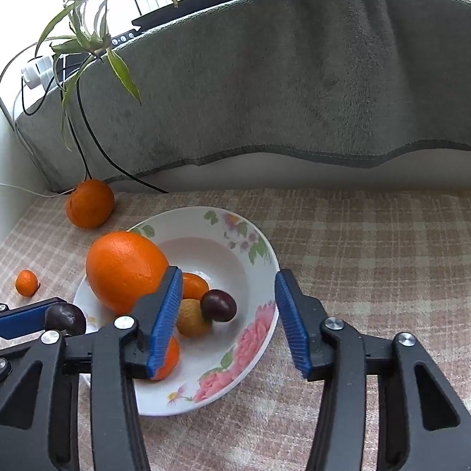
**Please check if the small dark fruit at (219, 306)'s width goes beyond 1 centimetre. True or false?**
true

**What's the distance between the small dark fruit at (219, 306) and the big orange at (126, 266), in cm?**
6.9 centimetres

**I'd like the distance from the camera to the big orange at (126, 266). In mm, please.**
164 millimetres

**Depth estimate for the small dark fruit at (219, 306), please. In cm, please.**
15.5 centimetres

